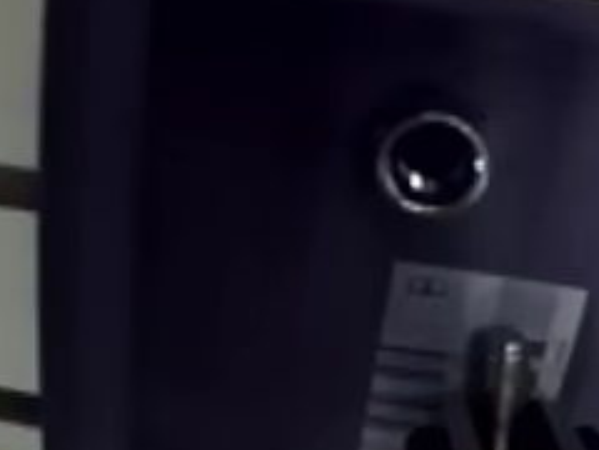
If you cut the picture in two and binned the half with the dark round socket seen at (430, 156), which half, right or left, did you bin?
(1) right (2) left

(1) right

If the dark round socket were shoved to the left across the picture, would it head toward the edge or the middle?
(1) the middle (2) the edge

(1) the middle

